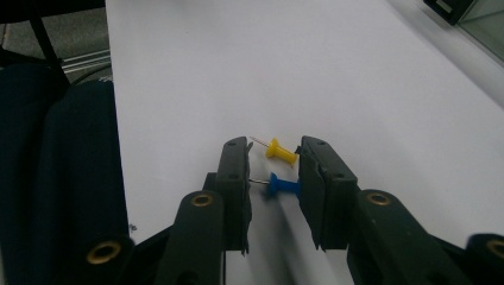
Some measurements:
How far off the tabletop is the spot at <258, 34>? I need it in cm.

0.0 cm

